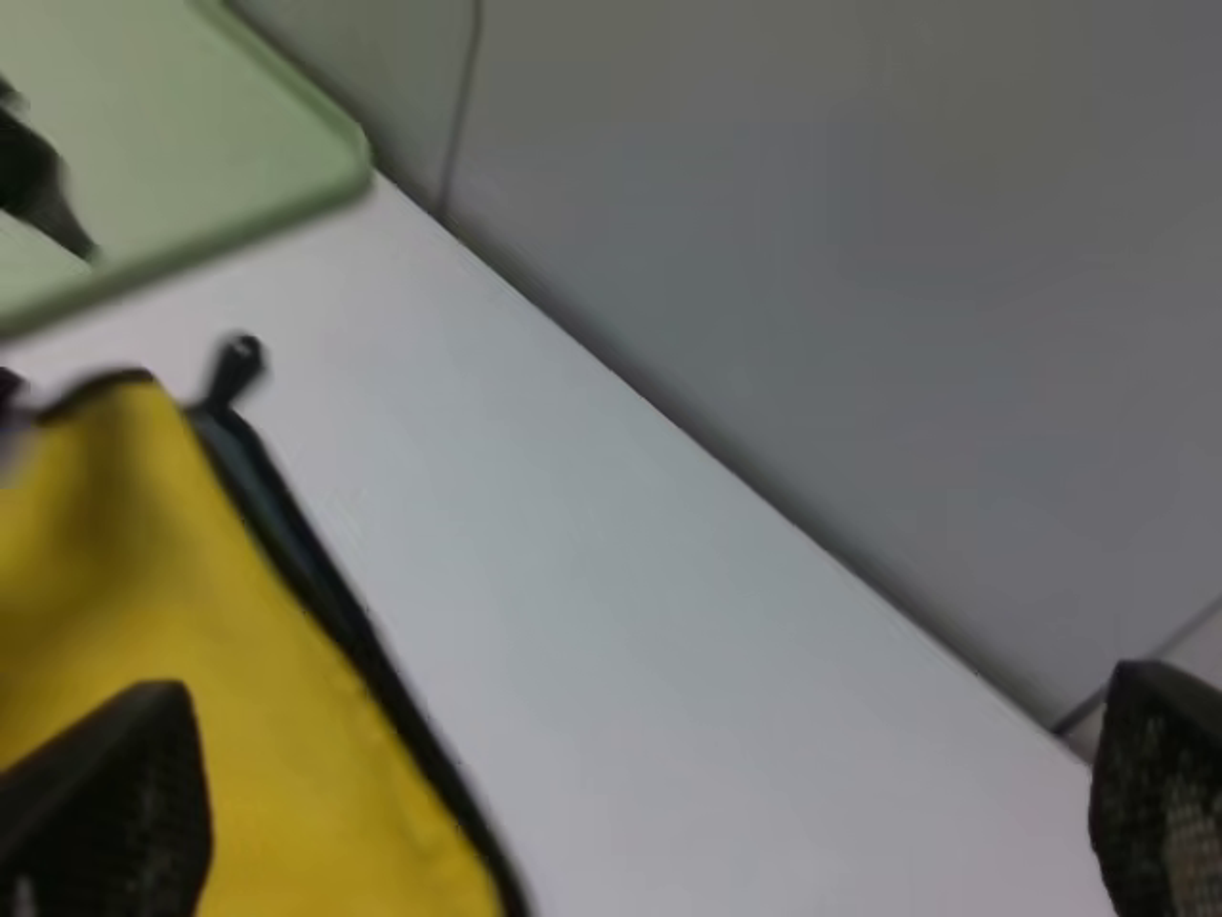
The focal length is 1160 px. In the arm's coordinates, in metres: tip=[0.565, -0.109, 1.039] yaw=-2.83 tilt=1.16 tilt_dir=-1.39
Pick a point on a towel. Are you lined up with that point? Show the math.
Towel: at (155, 633)
Spot straight below the gripper: below the image
Gap right in the image ~ -0.075 m
Gap up in the image ~ 0.153 m
Image right, in the arm's axes = (cos(yaw), sin(yaw)) = (cos(-2.83), sin(-2.83)) = (-0.952, -0.307)
Image up, in the arm's axes = (-sin(yaw), cos(yaw)) = (0.307, -0.952)
Move = gap right * image right + gap up * image up = -0.075 * (-0.952, -0.307) + 0.153 * (0.307, -0.952) = (0.118, -0.123) m
New position = tip + move = (0.565, -0.109) + (0.118, -0.123) = (0.683, -0.232) m
Length of the move = sqrt(0.118**2 + (-0.123)**2) = 0.170 m
Lined up (within 0.02 m)? 0.170 >= 0.02, so no
